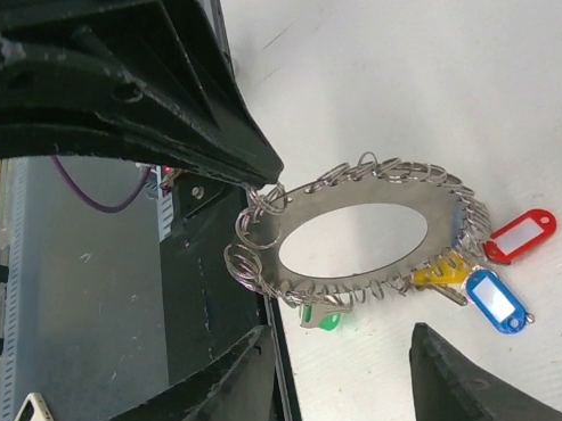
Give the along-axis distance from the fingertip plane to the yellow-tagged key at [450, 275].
Still 135 mm.
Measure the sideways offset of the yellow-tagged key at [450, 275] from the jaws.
Best guess: 73 mm to the right.
